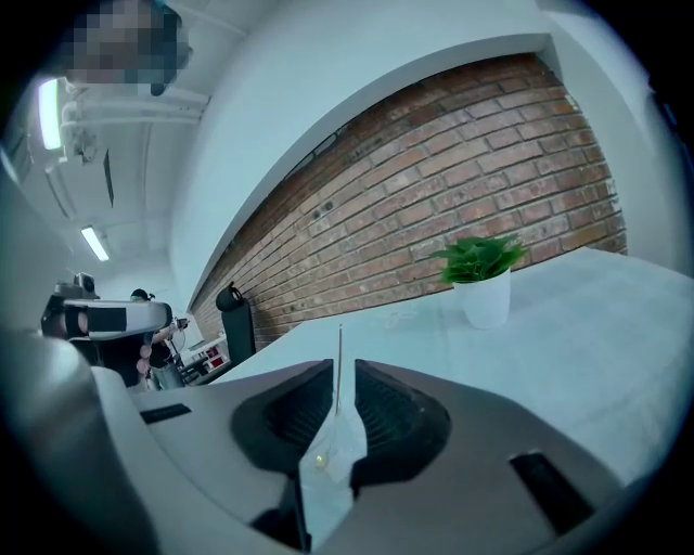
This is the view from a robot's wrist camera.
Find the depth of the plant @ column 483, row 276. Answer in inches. 8.4
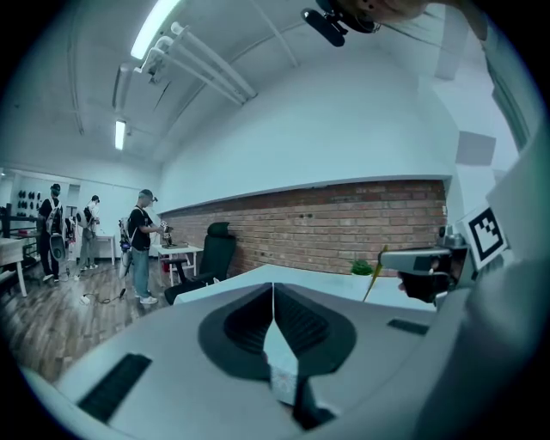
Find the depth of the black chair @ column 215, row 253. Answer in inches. 50.1
